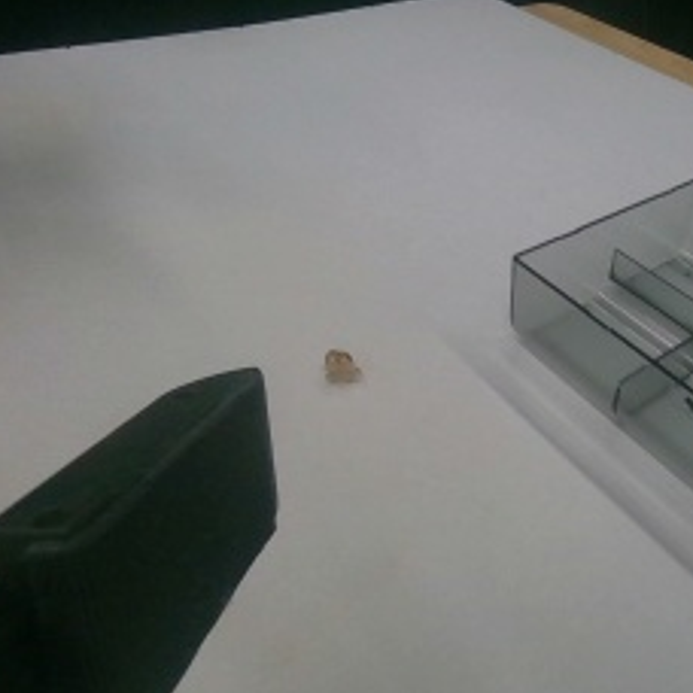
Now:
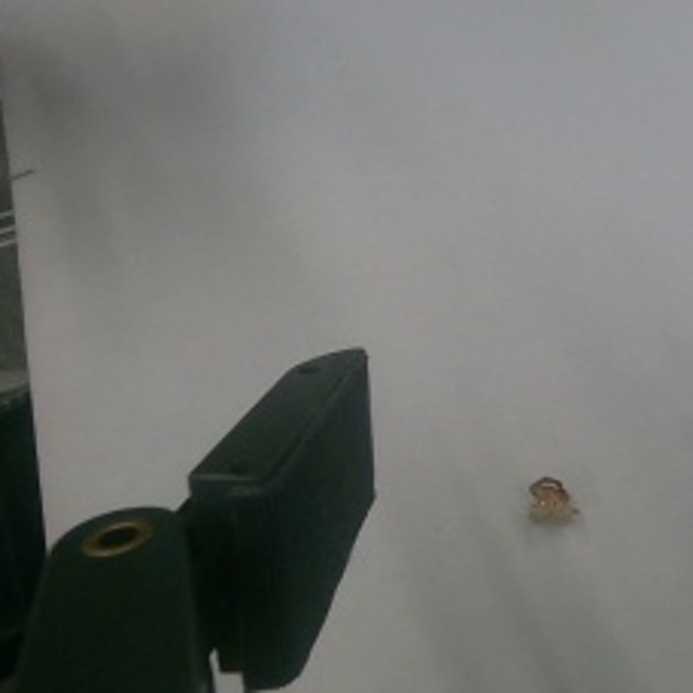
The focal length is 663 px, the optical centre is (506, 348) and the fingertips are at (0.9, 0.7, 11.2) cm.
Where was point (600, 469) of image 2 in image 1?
[377, 351]
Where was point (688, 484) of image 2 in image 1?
[438, 354]
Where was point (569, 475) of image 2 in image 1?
[353, 351]
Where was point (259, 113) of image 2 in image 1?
[115, 182]
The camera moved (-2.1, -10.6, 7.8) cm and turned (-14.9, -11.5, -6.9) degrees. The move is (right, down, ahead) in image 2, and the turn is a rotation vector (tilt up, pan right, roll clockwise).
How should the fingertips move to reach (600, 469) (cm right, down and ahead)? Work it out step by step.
In image 1: (377, 351)
Lens distortion: small
With the camera's turn undone = (377, 351) rotated by (14.9, 11.5, 6.9) degrees = (521, 168)
Parallax in y = 168 - 469 = -301 px
Pixels from centre = 168 - 348 = -180 px
Depth = (focal length × move down - pixels from centre × move ahead) / parallax = (663 × (-10.6) - (-180) × 7.8) / (-301) = (-7027.8 - (-1404)) / (-301) = -5623.8 / (-301) = 18.7 cm
Right of the camera = (x - centre x) × depth / focal length = (600 - 506) × 18.7 / 663 = 2.7 cm
Down from the camera = (y - centre y) × depth / focal length = (469 - 348) × 18.7 / 663 = 3.4 cm
From the fingertips = (right, down, depth) - fingertips = (2.7, 3.4, 18.7) - (0.9, 0.7, 11.2) = (1.8, 2.7, 7.5) cm
If I closed now, would that point be between the fingertips? no
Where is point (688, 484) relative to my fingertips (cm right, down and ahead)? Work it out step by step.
In image 1: (438, 354)
Lens distortion: small
With the camera's turn undone = (438, 354) rotated by (14.9, 11.5, 6.9) degrees = (582, 177)
Parallax in y = 177 - 484 = -307 px
Pixels from centre = 177 - 348 = -171 px
Depth = (focal length × move down - pixels from centre × move ahead) / parallax = (663 × (-10.6) - (-171) × 7.8) / (-307) = (-7027.8 - (-1333.8)) / (-307) = -5694 / (-307) = 18.5 cm
Right of the camera = (x - centre x) × depth / focal length = (688 - 506) × 18.5 / 663 = 5.1 cm
Down from the camera = (y - centre y) × depth / focal length = (484 - 348) × 18.5 / 663 = 3.8 cm
From the fingertips = (right, down, depth) - fingertips = (5.1, 3.8, 18.5) - (0.9, 0.7, 11.2) = (4.2, 3.1, 7.3) cm
If I closed now, would that point be between the fingertips? no
